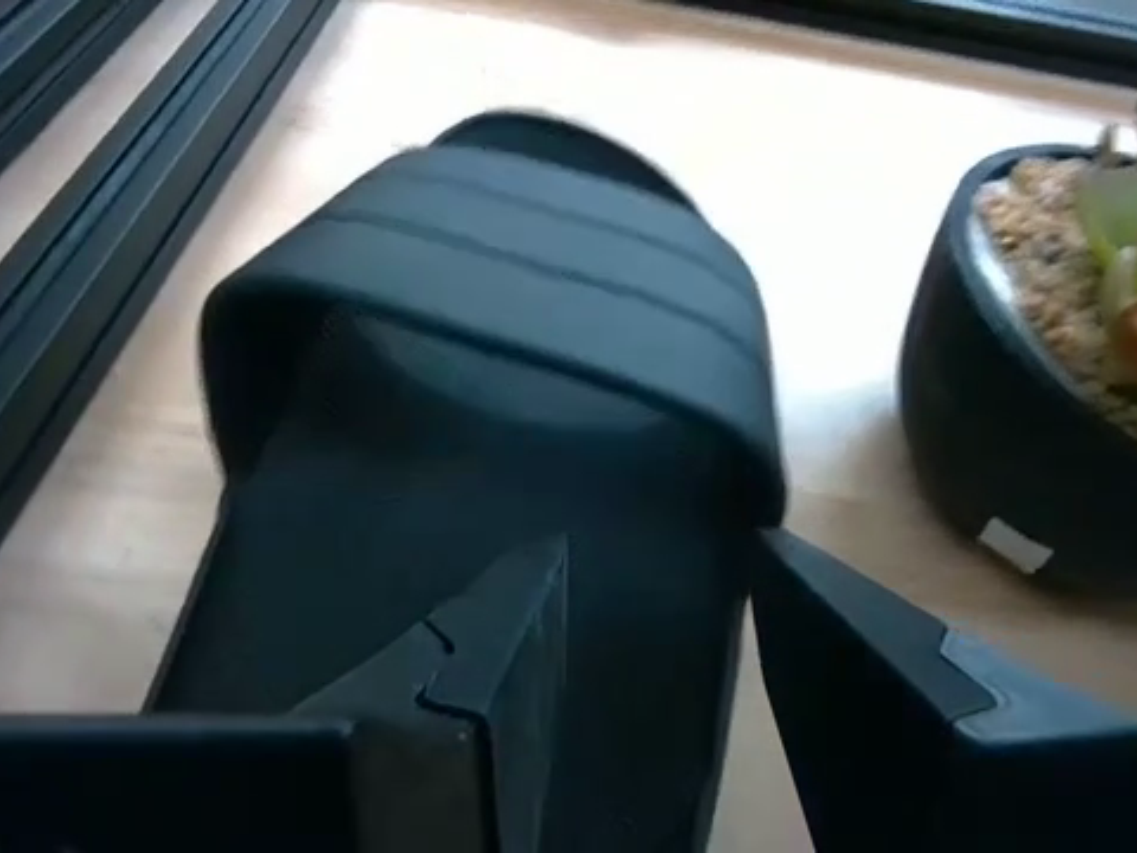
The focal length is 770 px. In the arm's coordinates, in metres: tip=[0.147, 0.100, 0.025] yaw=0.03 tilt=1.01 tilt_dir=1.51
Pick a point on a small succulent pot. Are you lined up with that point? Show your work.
Small succulent pot: at (1076, 472)
Spot straight below the gripper: (650, 619)
Gap right in the image ≈ 0.072 m
Gap up in the image ≈ 0.023 m
Image right, in the arm's axes = (cos(yaw), sin(yaw)) = (cos(0.03), sin(0.03)) = (1.000, 0.030)
Image up, in the arm's axes = (-sin(yaw), cos(yaw)) = (-0.030, 1.000)
Move = gap right · image right + gap up · image up = 0.072 · (1.000, 0.030) + 0.023 · (-0.030, 1.000) = (0.071, 0.025) m
Goal = tip + move = (0.147, 0.100) + (0.071, 0.025) = (0.218, 0.125) m
Length of the move = √(0.071² + 0.025²) = 0.075 m
Lined up (within 0.02 m)? 0.075 ≥ 0.02, so no
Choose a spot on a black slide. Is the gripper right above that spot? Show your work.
Black slide: at (486, 342)
Spot straight below the gripper: (650, 619)
Gap right in the image ≈ -0.029 m
Gap up in the image ≈ 0.023 m
Image right, in the arm's axes = (cos(yaw), sin(yaw)) = (cos(0.03), sin(0.03)) = (1.000, 0.030)
Image up, in the arm's axes = (-sin(yaw), cos(yaw)) = (-0.030, 1.000)
Move = gap right · image right + gap up · image up = -0.029 · (1.000, 0.030) + 0.023 · (-0.030, 1.000) = (-0.030, 0.022) m
Goal = tip + move = (0.147, 0.100) + (-0.030, 0.022) = (0.117, 0.122) m
Length of the move = √((-0.030)² + 0.022²) = 0.037 m
Lined up (within 0.02 m)? 0.037 ≥ 0.02, so no
